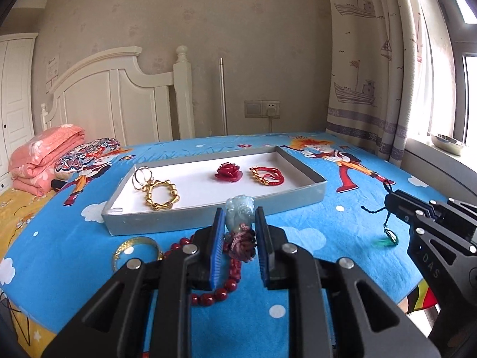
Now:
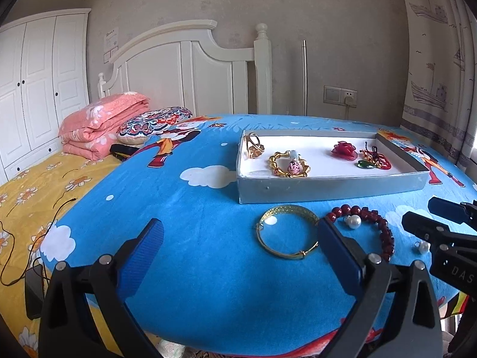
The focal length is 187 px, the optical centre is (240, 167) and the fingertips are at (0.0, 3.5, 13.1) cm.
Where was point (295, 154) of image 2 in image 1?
[170, 183]
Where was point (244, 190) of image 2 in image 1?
[112, 225]
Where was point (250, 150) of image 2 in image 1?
[135, 184]
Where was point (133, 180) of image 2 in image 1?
[51, 217]
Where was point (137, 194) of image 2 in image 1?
[51, 230]
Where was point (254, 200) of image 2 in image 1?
[123, 232]
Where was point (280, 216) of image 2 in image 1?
[137, 246]
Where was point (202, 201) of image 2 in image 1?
[88, 235]
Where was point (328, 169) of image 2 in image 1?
[202, 196]
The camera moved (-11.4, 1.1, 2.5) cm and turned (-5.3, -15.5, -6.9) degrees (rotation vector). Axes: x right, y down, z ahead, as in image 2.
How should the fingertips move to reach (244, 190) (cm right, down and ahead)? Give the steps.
In image 1: (112, 225)
Lens distortion: too large to triangulate
Depth ≈ 19.2 cm
Right of the camera = (x − centre x) × depth ÷ focal length = (244 − 240) × 19.2 ÷ 187 = 0.4 cm
Down from the camera = (y − centre y) × depth ÷ focal length = (190 − 167) × 19.2 ÷ 187 = 2.4 cm
Offset = (right, down, depth) − fingertips = (0.4, 2.4, 19.2) − (0.0, 3.5, 13.1) = (0.4, -1.1, 6.1) cm
Is that point where the fingertips would close? no
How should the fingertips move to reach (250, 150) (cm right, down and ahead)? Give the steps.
In image 1: (135, 184)
Lens distortion: too large to triangulate
Depth ≈ 30.0 cm
Right of the camera = (x − centre x) × depth ÷ focal length = (250 − 240) × 30.0 ÷ 187 = 1.6 cm
Down from the camera = (y − centre y) × depth ÷ focal length = (150 − 167) × 30.0 ÷ 187 = -2.7 cm
Offset = (right, down, depth) − fingertips = (1.6, -2.7, 30.0) − (0.0, 3.5, 13.1) = (1.6, -6.2, 16.9) cm
Is that point where the fingertips would close? no
